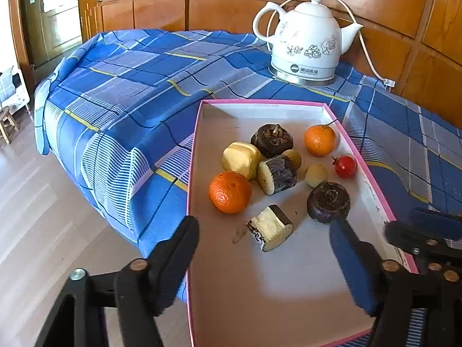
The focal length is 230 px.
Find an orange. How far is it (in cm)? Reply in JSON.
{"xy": [229, 190], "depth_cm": 19.0}
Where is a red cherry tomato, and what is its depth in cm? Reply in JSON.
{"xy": [344, 165], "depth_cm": 25.2}
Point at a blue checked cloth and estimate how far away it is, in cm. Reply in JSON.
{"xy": [117, 110], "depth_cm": 31.9}
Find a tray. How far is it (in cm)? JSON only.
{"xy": [282, 303], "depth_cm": 15.3}
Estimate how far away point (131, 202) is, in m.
0.210
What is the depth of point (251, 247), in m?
0.188
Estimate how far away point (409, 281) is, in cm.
6.1
